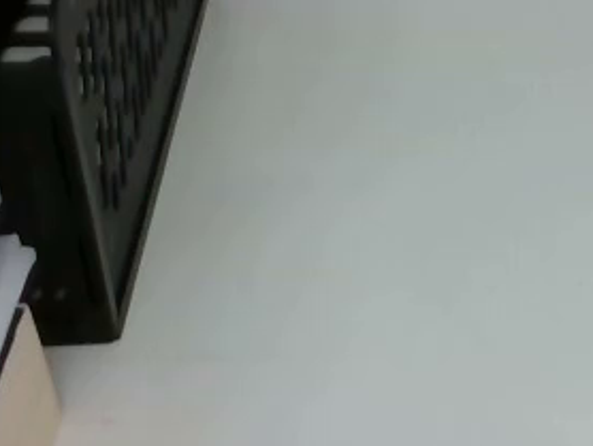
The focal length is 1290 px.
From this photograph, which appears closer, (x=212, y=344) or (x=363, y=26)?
(x=212, y=344)

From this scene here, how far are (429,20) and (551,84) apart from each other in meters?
0.07

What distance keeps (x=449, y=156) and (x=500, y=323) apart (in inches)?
3.46

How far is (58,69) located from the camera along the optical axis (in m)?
0.33

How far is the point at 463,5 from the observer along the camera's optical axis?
1.752 ft

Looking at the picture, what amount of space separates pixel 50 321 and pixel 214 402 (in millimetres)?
56

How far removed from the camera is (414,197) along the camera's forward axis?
432 mm

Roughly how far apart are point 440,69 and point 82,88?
18.6 centimetres

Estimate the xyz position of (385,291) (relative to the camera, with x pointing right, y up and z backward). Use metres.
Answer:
(0.027, -0.021, -0.394)

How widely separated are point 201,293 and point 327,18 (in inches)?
6.92

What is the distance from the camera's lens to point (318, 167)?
449 mm

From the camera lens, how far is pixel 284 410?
0.36 meters

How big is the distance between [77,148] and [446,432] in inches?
4.87

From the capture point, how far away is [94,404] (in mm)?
363

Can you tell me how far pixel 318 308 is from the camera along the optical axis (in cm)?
39.0

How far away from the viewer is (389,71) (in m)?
0.50

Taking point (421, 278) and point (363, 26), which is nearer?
point (421, 278)

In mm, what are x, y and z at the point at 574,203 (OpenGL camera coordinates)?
(92, 6, -423)

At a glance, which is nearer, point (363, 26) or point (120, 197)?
point (120, 197)

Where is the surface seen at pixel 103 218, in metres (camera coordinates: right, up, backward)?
(-0.055, 0.001, -0.371)

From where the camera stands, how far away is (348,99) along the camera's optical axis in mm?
482
